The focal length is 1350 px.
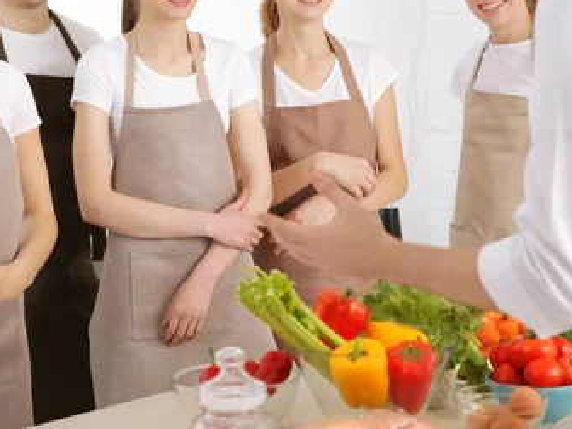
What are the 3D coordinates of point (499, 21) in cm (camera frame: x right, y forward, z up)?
(54, 339, 49)

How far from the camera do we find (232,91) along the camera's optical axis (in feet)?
10.2

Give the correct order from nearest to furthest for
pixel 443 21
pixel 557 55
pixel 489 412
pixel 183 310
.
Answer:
1. pixel 557 55
2. pixel 489 412
3. pixel 183 310
4. pixel 443 21

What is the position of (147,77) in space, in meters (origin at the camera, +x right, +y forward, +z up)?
(-0.31, 3.04, 0.31)

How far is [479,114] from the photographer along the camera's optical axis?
345cm

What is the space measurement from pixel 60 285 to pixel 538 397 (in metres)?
1.55

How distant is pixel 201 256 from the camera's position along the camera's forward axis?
3.02 metres

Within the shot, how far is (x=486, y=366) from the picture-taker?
87.3 inches

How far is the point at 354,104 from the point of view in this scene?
3338 millimetres

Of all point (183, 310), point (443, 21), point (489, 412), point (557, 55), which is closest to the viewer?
point (557, 55)

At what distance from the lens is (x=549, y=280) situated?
1.37 m

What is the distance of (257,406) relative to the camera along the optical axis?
70.9 inches

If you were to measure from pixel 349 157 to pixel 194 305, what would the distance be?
590mm

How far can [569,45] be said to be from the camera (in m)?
1.35

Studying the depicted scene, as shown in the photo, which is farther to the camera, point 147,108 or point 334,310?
point 147,108

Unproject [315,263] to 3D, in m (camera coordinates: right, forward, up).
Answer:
(0.04, 1.63, -0.06)

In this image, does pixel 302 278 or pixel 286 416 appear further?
pixel 302 278

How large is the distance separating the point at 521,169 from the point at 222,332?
0.89 meters

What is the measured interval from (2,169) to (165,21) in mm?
572

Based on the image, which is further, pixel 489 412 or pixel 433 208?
pixel 433 208

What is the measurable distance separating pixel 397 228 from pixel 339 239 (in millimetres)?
2405

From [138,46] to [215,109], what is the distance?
0.23 m

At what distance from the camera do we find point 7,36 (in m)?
3.25
